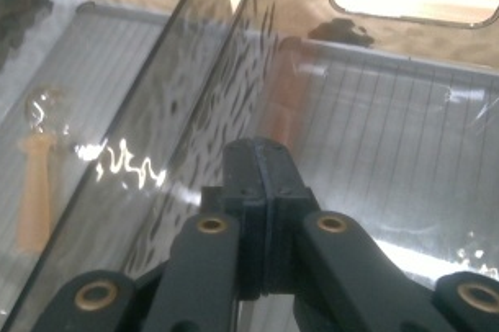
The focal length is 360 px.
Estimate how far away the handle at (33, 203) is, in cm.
23.7
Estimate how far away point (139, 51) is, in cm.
27.5
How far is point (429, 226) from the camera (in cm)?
18.4
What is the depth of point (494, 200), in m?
0.183
